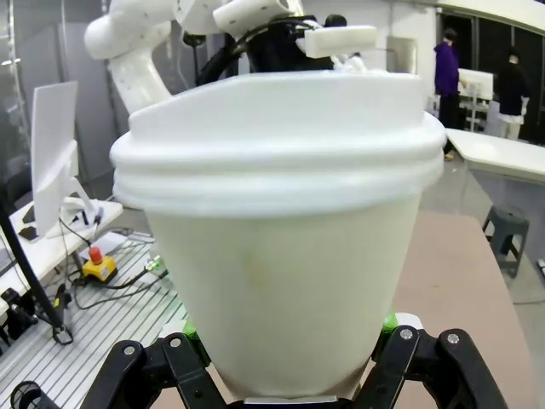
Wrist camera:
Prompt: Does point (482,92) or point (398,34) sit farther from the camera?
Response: point (398,34)

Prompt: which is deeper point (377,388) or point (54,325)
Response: point (54,325)

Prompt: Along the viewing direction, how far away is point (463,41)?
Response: 4.34 m

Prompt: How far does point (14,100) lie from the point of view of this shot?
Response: 2.07 m

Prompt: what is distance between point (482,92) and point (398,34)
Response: 2.10 m

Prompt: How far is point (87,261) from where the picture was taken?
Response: 0.80 m

